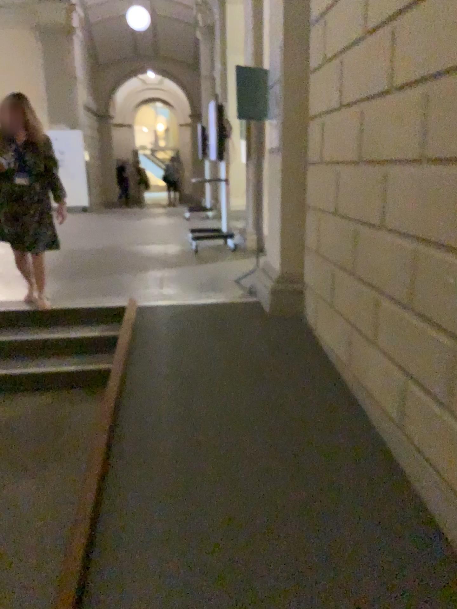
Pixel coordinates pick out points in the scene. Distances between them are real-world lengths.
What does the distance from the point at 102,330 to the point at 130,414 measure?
1323 mm

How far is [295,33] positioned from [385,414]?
248 cm

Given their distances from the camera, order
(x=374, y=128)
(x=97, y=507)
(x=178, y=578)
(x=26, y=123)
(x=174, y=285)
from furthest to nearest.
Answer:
(x=174, y=285) → (x=26, y=123) → (x=374, y=128) → (x=97, y=507) → (x=178, y=578)

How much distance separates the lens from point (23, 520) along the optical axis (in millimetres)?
2178

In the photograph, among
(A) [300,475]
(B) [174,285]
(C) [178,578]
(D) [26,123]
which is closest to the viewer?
(C) [178,578]

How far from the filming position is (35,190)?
392 cm

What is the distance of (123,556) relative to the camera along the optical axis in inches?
68.3

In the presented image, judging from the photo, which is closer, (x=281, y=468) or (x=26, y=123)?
(x=281, y=468)

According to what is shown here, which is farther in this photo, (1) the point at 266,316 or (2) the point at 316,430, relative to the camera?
(1) the point at 266,316

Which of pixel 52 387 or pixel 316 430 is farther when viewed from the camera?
pixel 52 387

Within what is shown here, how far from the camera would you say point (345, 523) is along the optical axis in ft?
6.14

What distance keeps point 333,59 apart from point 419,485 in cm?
222

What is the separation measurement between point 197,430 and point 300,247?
5.97ft

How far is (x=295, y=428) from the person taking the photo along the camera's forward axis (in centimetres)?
245

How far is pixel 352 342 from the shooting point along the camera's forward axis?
2713 mm

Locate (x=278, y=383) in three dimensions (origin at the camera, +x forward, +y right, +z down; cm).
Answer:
(287, 29, 48)

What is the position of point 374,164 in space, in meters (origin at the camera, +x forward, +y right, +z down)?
(2.32, 0.66, -0.60)

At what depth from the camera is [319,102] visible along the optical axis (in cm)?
316

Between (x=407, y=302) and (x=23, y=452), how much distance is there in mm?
2074

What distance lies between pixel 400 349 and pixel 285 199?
1887 mm

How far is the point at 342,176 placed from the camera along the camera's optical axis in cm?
277

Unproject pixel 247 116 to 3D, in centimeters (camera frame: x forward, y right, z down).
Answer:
(416, 16, -147)

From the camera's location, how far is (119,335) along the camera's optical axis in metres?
3.42
